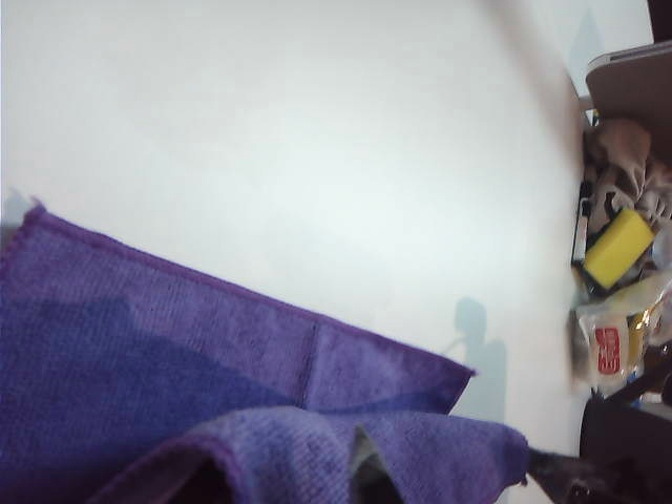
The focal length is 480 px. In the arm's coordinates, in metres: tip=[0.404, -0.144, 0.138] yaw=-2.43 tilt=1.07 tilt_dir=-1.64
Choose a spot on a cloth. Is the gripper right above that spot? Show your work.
Cloth: pixel (158, 348)
Going straight down, the gripper lands at: (83, 397)
Error right in the image ≈ 0.024 m
Error up in the image ≈ 0.015 m
Image right, in the arm's axes = (cos(yaw), sin(yaw)) = (cos(-2.43), sin(-2.43)) = (-0.757, -0.653)
Image up, in the arm's axes = (-sin(yaw), cos(yaw)) = (0.653, -0.757)
Move = error right · image right + error up · image up = 0.024 · (-0.757, -0.653) + 0.015 · (0.653, -0.757) = (-0.008, -0.027) m
Target = tip + move = (0.404, -0.144) + (-0.008, -0.027) = (0.396, -0.171) m
Length of the move = √((-0.008)² + (-0.027)²) = 0.028 m
Lined up (within 0.02 m)? 0.028 ≥ 0.02, so no
